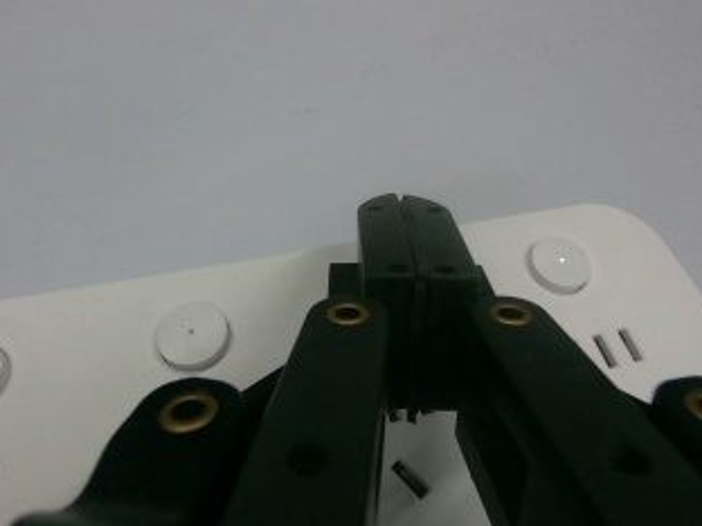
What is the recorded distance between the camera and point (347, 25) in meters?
0.22

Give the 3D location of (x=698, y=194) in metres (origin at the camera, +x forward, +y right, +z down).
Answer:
(0.176, 0.128, -0.025)

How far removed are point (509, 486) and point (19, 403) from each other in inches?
3.48

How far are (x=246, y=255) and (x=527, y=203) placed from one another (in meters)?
0.10

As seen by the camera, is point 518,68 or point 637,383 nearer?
point 637,383

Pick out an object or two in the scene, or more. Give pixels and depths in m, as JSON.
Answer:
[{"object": "strip", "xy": [113, 320], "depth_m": 0.103}]

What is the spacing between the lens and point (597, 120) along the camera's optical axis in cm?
19.6

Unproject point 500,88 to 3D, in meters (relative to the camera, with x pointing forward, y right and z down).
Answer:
(0.203, 0.063, -0.073)

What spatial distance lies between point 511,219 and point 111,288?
0.315ft

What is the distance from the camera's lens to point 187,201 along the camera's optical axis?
0.534ft

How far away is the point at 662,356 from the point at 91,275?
15.1 cm

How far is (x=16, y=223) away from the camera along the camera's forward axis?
15.4 cm

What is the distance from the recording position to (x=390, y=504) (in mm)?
87

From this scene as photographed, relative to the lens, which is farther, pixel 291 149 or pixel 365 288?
pixel 291 149

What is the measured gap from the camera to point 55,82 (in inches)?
7.52

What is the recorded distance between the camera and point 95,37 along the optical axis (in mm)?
208

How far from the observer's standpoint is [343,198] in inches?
6.54

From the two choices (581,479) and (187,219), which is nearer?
(581,479)
